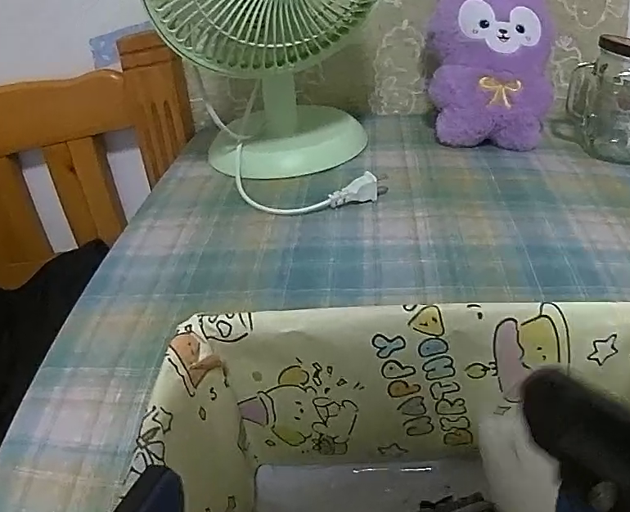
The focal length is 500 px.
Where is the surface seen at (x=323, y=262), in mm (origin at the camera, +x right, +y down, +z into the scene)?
(6, 5, 369)

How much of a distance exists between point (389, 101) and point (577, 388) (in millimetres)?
575

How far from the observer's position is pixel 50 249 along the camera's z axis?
30.23 inches

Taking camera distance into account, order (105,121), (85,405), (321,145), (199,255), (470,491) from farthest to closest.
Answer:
(105,121), (321,145), (199,255), (85,405), (470,491)

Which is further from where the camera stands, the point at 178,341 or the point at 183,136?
the point at 183,136

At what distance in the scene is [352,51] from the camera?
0.58 m

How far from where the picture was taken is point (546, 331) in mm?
168

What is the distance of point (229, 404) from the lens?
0.619ft

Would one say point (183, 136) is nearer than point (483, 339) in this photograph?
No

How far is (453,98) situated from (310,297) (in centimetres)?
29.7

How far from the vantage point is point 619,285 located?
0.32 m

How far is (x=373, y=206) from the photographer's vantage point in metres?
0.43

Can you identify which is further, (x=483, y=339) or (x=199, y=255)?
(x=199, y=255)

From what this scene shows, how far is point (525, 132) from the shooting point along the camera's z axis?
502 mm

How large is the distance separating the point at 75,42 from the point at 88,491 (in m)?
0.58

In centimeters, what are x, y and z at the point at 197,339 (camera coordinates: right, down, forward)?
(-4.2, 2.9, 17.5)

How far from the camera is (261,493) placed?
0.21 m

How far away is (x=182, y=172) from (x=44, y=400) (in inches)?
12.02

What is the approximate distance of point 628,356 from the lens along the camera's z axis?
0.17 metres

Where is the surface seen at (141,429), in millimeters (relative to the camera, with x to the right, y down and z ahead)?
(-53, 50, 139)

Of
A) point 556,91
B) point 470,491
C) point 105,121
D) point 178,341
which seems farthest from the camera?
point 105,121

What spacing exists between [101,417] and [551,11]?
2.028 ft

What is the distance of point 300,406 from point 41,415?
0.614 feet
